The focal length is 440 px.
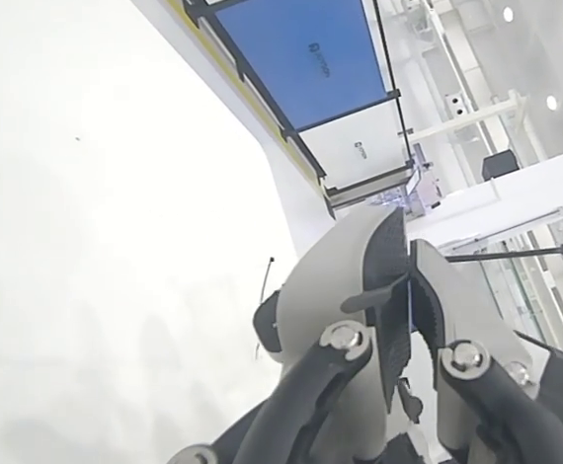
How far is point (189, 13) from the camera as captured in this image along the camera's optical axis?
199.7 cm

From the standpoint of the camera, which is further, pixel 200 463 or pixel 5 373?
pixel 5 373

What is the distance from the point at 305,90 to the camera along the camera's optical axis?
2477 mm

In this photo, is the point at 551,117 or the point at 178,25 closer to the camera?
the point at 178,25

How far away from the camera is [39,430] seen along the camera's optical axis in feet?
0.778

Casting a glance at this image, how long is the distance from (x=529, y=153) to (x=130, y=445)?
522.7 centimetres

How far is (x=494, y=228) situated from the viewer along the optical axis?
294.8cm

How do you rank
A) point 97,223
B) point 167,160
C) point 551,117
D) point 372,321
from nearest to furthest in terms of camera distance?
point 372,321 → point 97,223 → point 167,160 → point 551,117

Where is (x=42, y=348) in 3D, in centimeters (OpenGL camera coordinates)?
(-10.7, -5.5, -25.4)

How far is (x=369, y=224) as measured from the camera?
0.371ft

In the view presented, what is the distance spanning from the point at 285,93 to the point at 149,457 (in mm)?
2363

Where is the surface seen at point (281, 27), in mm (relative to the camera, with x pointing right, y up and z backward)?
(34, 955, -2098)

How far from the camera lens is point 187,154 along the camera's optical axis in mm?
470

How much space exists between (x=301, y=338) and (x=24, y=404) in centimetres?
17.8

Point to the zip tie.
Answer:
(516, 255)

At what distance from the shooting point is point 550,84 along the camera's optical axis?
4112 millimetres

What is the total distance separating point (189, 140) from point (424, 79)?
4.814 metres

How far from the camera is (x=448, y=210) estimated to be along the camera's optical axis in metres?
3.134
